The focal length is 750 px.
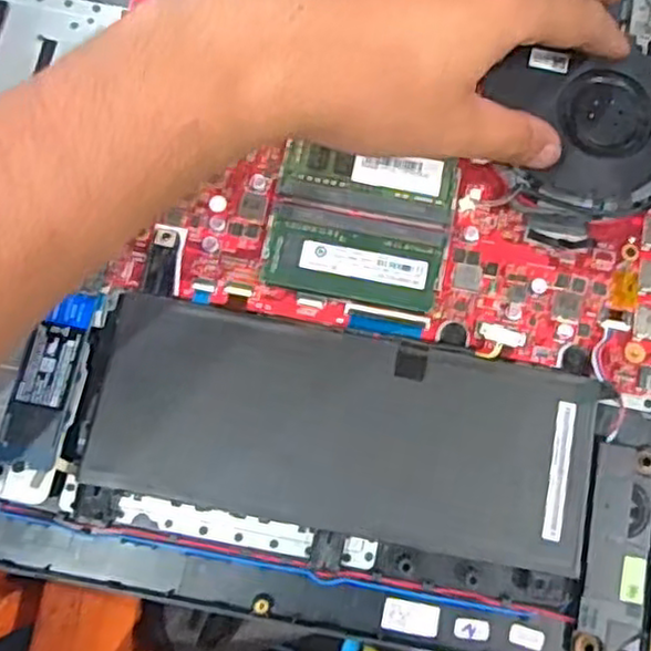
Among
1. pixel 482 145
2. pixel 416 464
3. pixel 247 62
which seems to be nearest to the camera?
pixel 247 62

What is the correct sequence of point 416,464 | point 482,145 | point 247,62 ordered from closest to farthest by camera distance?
point 247,62
point 482,145
point 416,464

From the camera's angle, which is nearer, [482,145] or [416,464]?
[482,145]

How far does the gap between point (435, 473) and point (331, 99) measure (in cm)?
14.5

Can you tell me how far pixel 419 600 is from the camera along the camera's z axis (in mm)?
286

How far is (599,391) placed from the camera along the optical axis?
0.933 feet

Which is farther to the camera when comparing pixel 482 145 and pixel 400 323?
pixel 400 323

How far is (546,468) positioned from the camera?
0.918 ft

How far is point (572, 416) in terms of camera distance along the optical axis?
0.282 metres

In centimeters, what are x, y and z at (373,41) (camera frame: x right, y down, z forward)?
(1.5, -8.4, 21.4)

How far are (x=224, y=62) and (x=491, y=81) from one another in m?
0.148

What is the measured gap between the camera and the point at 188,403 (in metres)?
0.290

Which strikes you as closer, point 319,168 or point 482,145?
point 482,145

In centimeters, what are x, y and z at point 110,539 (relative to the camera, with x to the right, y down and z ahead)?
(-7.9, 7.9, 29.4)

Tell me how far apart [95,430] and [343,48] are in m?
0.167

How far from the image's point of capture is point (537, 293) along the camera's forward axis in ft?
0.969

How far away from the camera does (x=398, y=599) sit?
287mm

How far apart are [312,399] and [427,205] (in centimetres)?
9.1

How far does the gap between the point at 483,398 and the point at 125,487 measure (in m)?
0.138

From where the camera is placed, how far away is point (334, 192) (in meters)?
0.305

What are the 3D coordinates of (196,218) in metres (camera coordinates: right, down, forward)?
(-0.052, -0.045, 0.308)

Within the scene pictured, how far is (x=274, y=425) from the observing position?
28.7cm

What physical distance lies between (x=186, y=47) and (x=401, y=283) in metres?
0.130
